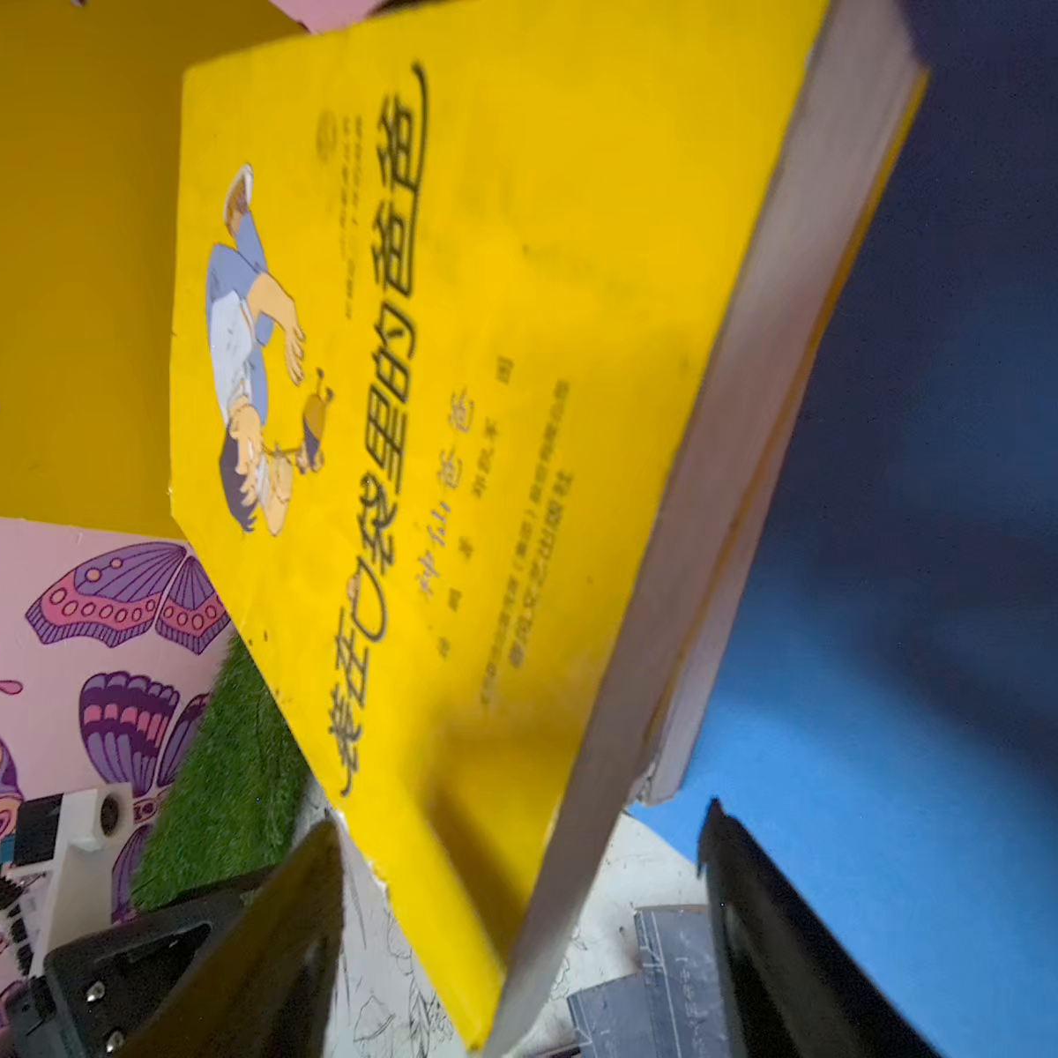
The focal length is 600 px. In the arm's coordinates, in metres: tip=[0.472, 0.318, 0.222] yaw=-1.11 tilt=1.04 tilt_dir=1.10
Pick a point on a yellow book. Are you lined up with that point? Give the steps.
Yellow book: pixel (468, 413)
Going straight down, the gripper lands at: (513, 855)
Error right in the image ≈ 0.010 m (measured parallel to the ground, though from here the point appears left of the landing spot)
Error up in the image ≈ 0.062 m
Image right, in the arm's axes = (cos(yaw), sin(yaw)) = (cos(-1.11), sin(-1.11)) = (0.445, -0.896)
Image up, in the arm's axes = (-sin(yaw), cos(yaw)) = (0.896, 0.445)
Move = error right * image right + error up * image up = 0.010 * (0.445, -0.896) + 0.062 * (0.896, 0.445) = (0.060, 0.019) m
New position = tip + move = (0.472, 0.318) + (0.060, 0.019) = (0.532, 0.337) m
Distance to move = sqrt(0.060^2 + 0.019^2) = 0.063 m
Lined up (within 0.02 m)? 0.063 >= 0.02, so no
